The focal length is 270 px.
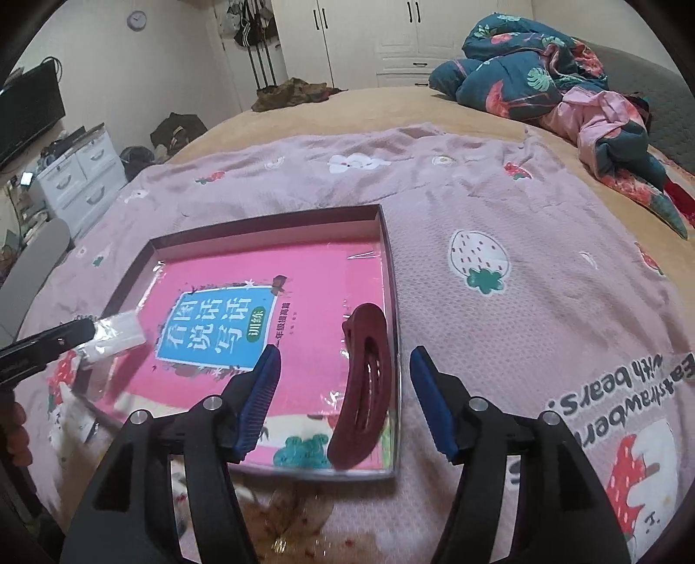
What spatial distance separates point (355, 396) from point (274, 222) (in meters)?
0.194

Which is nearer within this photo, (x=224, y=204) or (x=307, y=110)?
(x=224, y=204)

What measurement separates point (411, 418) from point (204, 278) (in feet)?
0.813

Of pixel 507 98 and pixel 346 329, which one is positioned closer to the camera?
pixel 346 329

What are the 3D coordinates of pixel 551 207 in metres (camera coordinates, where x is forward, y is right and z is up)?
(0.257, 0.267, 0.100)

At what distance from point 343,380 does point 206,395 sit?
0.110m

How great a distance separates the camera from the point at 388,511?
111 mm

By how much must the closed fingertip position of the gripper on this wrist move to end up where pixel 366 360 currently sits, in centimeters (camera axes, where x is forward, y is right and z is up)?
(3.5, 1.2, -1.1)

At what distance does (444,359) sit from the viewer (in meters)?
0.169

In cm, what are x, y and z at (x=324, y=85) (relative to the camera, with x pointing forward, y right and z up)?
(108.5, -10.5, 102.2)

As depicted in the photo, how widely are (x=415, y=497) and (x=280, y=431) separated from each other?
97mm

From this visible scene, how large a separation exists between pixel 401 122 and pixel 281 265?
561mm

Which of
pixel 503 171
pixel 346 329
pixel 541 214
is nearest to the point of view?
pixel 346 329

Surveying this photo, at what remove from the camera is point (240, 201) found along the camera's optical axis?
349 mm

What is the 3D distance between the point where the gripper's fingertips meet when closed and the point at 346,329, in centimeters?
5.9

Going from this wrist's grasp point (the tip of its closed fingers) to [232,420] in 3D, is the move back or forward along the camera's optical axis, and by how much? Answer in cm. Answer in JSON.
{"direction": "back", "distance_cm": 5.9}

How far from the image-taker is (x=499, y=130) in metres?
0.535

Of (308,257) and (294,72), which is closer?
(308,257)

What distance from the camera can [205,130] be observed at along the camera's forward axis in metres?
1.736

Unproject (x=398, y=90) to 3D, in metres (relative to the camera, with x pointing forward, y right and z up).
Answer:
(1.094, 0.277, 1.013)

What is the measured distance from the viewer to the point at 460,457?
0.061m

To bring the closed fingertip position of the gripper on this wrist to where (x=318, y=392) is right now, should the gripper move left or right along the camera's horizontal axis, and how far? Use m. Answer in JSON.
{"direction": "left", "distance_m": 0.020}

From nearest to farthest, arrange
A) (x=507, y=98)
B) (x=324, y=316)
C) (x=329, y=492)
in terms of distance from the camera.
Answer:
(x=329, y=492)
(x=324, y=316)
(x=507, y=98)

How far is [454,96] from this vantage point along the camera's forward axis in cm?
86.0

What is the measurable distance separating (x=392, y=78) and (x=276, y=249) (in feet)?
7.840

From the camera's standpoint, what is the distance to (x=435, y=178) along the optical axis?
0.328m

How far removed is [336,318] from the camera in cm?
21.0
